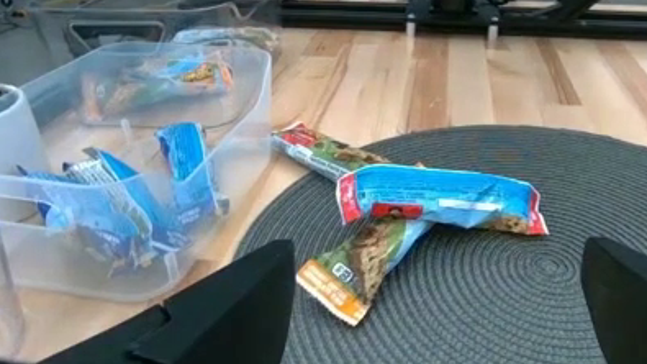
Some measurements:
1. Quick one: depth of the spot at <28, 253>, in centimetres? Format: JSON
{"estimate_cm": 31.5}
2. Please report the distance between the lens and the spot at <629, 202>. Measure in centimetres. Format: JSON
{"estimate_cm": 34.9}
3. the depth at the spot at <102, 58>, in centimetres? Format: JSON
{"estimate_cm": 45.3}
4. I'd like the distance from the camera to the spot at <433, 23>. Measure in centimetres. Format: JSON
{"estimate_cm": 66.9}
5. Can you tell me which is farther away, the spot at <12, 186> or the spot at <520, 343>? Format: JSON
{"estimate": "spot at <12, 186>"}
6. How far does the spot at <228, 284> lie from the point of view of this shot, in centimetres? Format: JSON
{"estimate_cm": 8.5}
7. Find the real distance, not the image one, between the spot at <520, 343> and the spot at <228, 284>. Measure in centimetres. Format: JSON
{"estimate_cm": 21.9}
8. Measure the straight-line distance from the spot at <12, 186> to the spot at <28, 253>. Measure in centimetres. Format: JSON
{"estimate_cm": 4.0}
